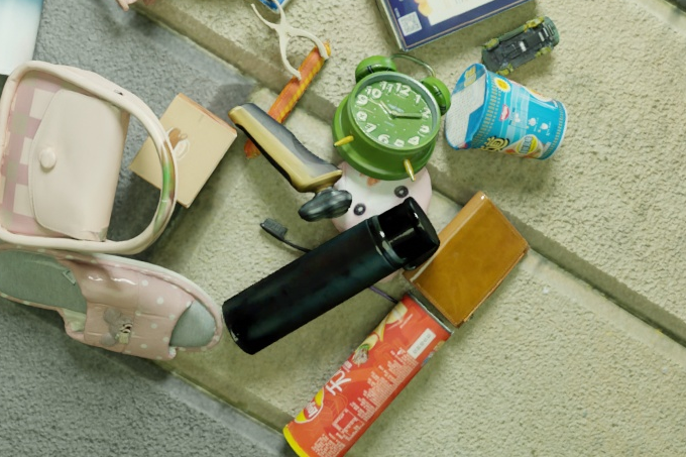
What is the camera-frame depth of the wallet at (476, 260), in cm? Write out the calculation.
Opposite edges: (506, 218), (426, 303)
True span parallel to the image plane ~ 13.3 cm
Apparent span = sqrt((506 - 426)**2 + (303 - 218)**2) = 117 px
Focal length ~ 930 px
Distance from the camera = focal length * true span / apparent span = 930 * 13.3 / 117 = 105.7 cm
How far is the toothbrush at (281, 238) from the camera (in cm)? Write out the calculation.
Opposite edges: (263, 220), (392, 303)
True span parallel to the image plane ~ 17.5 cm
Apparent span = sqrt((392 - 263)**2 + (303 - 220)**2) = 153 px
Distance from the camera = focal length * true span / apparent span = 930 * 17.5 / 153 = 106.4 cm
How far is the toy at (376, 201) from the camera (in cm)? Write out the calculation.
Opposite edges: (336, 186), (432, 186)
True span parallel to the image plane ~ 10.9 cm
Apparent span = 432 - 336 = 96 px
Distance from the camera = focal length * true span / apparent span = 930 * 10.9 / 96 = 105.6 cm
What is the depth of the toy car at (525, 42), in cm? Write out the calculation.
Opposite edges: (484, 65), (555, 25)
True span parallel to the image plane ~ 9.3 cm
Apparent span = sqrt((555 - 484)**2 + (65 - 25)**2) = 81 px
Distance from the camera = focal length * true span / apparent span = 930 * 9.3 / 81 = 106.8 cm
